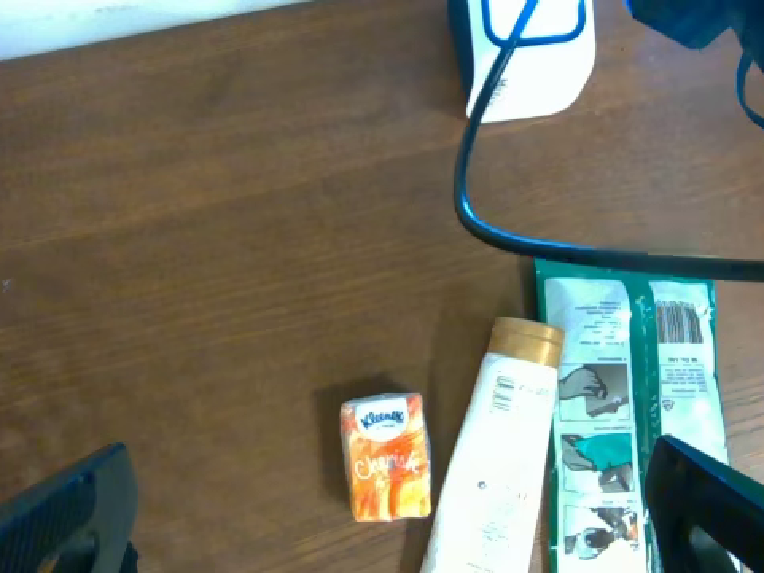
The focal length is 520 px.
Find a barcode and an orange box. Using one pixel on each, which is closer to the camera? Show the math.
Barcode: pixel (677, 317), depth ≈ 37.7 cm
Orange box: pixel (384, 435), depth ≈ 33.6 cm
Depths: 33.6 < 37.7
Closer to the camera: orange box
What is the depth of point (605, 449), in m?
0.353
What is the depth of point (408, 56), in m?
0.417
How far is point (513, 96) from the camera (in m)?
0.380
